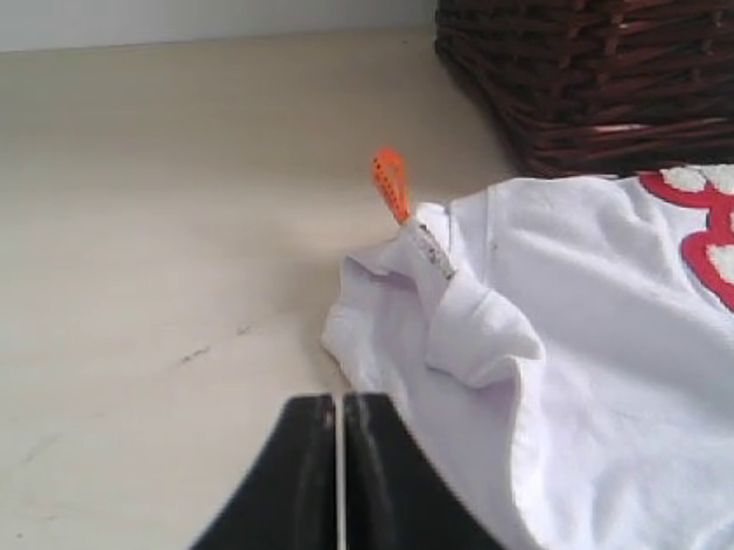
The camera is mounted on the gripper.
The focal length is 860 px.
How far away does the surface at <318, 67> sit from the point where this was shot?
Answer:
62.0 centimetres
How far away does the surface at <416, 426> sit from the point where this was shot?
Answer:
34.1 centimetres
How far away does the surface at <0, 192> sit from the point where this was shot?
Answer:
47.9 centimetres
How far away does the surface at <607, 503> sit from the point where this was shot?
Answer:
30.7 centimetres
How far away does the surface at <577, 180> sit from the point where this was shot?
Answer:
40.9 centimetres
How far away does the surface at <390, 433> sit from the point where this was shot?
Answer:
10.3 centimetres
